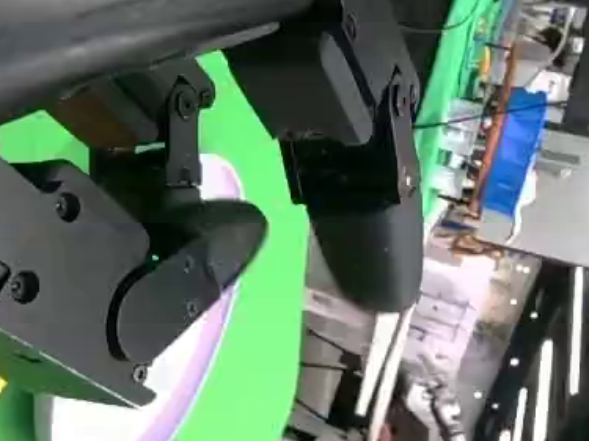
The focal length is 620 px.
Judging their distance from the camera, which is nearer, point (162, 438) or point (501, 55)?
point (162, 438)

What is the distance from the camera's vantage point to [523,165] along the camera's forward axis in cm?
114.9

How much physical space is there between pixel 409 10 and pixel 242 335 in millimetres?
596

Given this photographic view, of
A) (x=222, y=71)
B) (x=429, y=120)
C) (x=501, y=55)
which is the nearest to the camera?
(x=222, y=71)

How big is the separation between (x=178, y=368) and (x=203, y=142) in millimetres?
154

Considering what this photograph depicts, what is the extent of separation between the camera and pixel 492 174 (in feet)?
3.858

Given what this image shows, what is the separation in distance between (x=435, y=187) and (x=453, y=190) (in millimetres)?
36

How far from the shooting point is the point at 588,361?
5353mm

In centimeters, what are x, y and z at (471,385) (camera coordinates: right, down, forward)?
(165.9, 154.0, 580.0)

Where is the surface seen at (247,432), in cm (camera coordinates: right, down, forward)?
(-5.0, 23.2, 69.7)

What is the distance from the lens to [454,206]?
1261 millimetres

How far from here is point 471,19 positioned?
3.197 feet

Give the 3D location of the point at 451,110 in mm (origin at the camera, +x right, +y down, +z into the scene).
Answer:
(274, -193, 1057)

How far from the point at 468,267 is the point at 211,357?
19.234ft

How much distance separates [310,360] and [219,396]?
367.9 cm

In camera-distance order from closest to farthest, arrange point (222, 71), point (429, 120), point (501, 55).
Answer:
point (222, 71), point (429, 120), point (501, 55)

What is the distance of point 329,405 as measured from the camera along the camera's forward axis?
4143mm

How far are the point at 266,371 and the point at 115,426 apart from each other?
1.147 ft

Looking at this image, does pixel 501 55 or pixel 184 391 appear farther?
pixel 501 55

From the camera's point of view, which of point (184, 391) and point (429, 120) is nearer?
point (184, 391)

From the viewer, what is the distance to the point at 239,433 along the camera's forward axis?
0.669 m

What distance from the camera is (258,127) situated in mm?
477

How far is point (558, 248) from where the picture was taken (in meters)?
1.440
